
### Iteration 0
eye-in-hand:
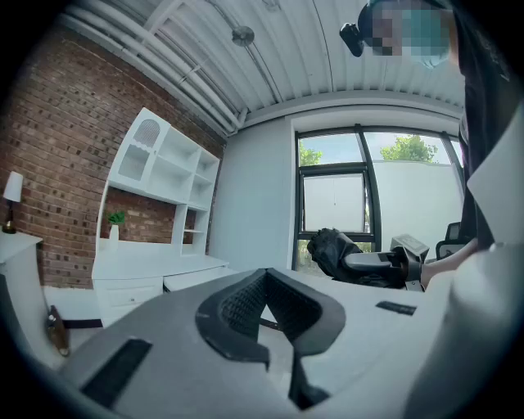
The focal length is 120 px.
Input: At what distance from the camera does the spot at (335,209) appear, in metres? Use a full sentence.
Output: The spot at (335,209) has a depth from the camera of 1.36 m.

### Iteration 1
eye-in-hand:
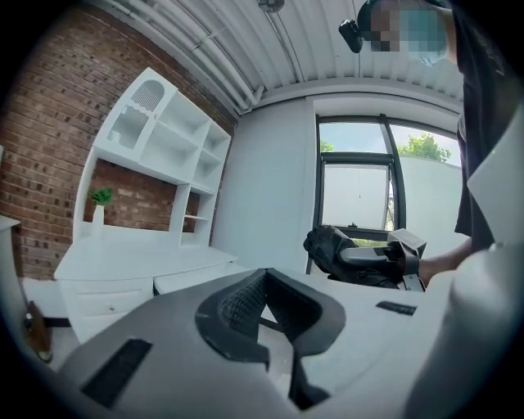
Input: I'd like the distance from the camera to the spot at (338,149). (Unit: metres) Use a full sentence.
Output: Seen from the camera, the spot at (338,149) lies at a depth of 1.30 m.
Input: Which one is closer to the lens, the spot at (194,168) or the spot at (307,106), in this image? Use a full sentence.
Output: The nearer to the camera, of the spot at (194,168) and the spot at (307,106), is the spot at (194,168).
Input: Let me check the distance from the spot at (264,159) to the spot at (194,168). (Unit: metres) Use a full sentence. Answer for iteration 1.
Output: The Euclidean distance from the spot at (264,159) to the spot at (194,168) measures 0.78 m.
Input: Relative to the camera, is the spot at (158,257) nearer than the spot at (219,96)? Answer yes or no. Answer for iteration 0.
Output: Yes
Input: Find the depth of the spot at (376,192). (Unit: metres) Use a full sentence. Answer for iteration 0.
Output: The camera's distance to the spot at (376,192) comes out to 1.09 m.
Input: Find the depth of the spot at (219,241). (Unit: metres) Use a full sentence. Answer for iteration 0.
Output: The camera's distance to the spot at (219,241) comes out to 1.63 m.
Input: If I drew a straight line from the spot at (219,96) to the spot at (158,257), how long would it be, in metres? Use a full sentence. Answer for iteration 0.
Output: Measured point to point, the spot at (219,96) and the spot at (158,257) are 2.18 m apart.
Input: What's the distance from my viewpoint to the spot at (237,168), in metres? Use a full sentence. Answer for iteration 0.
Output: Seen from the camera, the spot at (237,168) lies at a depth of 1.77 m.
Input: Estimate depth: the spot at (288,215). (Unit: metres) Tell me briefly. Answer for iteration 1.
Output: The depth of the spot at (288,215) is 1.15 m.
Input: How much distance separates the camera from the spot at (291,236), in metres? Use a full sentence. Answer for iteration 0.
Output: The distance between the lens and the spot at (291,236) is 1.32 m.
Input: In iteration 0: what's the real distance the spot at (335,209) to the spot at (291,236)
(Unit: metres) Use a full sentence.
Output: The spot at (335,209) and the spot at (291,236) sit about 0.63 m from each other.
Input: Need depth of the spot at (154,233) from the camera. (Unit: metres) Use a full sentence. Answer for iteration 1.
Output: The camera sees the spot at (154,233) at a depth of 0.84 m.
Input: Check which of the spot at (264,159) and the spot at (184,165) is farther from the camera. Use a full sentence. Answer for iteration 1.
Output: Between the spot at (264,159) and the spot at (184,165), the object deeper in the scene is the spot at (264,159).
